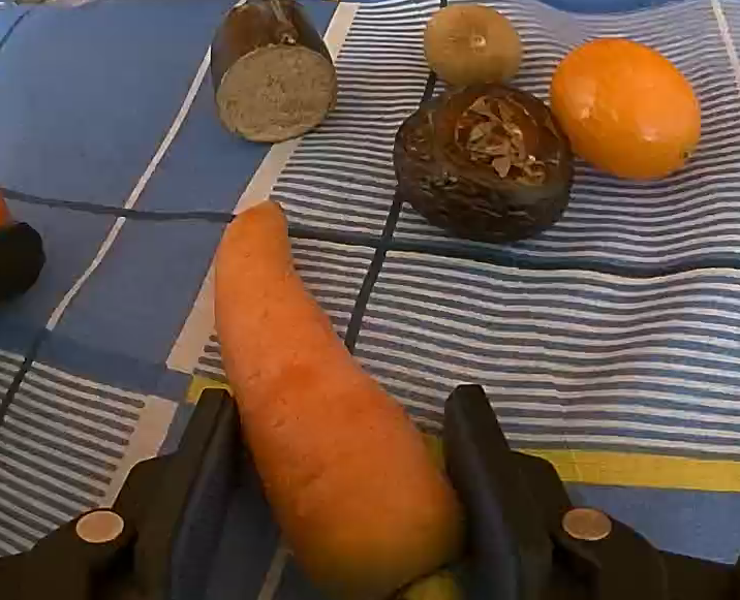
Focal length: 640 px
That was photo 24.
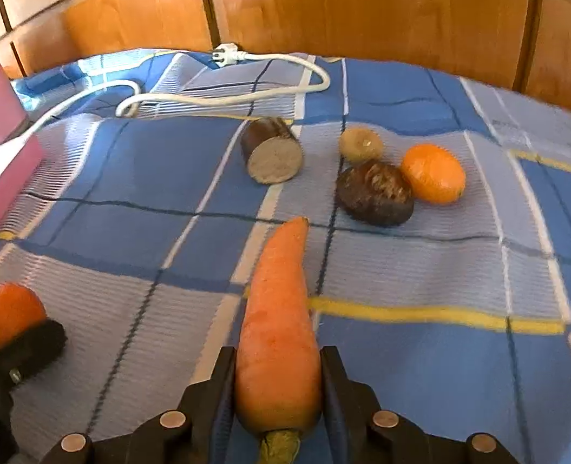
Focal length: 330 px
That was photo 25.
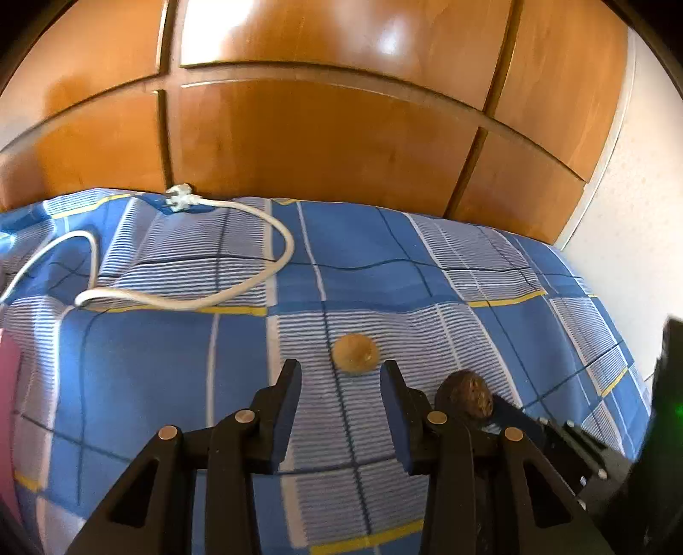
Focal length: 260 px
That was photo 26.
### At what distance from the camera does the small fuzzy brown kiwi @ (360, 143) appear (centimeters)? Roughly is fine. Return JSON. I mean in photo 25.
{"estimate_cm": 20}

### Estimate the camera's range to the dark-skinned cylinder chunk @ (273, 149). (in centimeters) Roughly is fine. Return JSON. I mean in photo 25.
{"estimate_cm": 18}

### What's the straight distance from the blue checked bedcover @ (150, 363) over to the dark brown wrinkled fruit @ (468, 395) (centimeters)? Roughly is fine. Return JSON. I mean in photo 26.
{"estimate_cm": 20}

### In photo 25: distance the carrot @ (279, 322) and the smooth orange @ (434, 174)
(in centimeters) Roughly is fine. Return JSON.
{"estimate_cm": 12}

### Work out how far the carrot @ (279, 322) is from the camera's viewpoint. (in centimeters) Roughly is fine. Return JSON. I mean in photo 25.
{"estimate_cm": 11}

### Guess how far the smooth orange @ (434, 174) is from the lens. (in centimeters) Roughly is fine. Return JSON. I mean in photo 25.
{"estimate_cm": 17}

